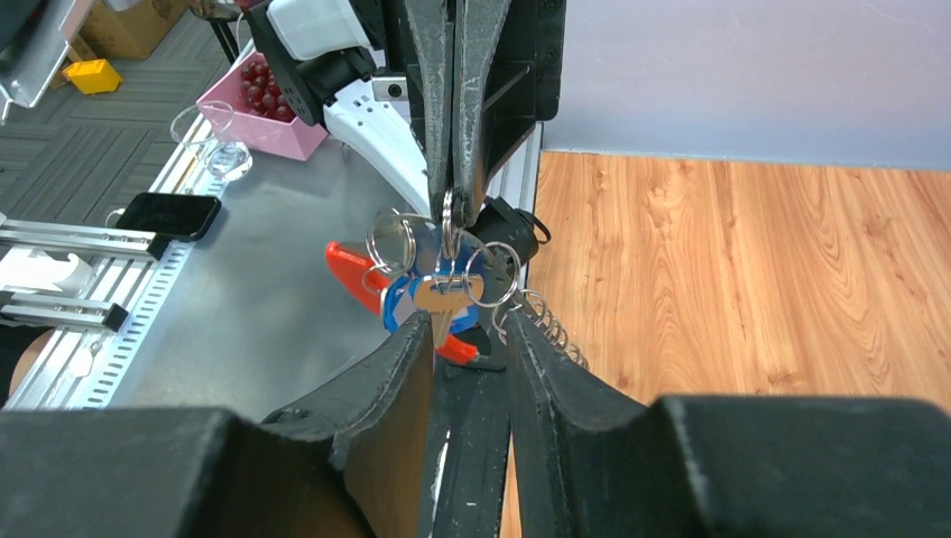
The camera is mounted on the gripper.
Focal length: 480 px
### Estimate how far the key seen at [441, 297] sits to the left or right of the gripper tips. In mm, please. Use signs: + is left.
+4

### What is the remaining forward travel for the fingers to reach the key seen at [441, 297] in mm?
13

